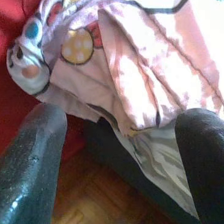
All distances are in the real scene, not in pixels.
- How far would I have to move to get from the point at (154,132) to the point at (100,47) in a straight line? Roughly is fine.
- 0.18 m.
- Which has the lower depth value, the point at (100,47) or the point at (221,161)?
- The point at (221,161).
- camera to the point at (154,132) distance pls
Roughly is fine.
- 0.45 m.
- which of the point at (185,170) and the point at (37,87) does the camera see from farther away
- The point at (37,87).
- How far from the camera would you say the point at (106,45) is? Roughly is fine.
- 0.40 m.
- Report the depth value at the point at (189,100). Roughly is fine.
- 0.38 m.
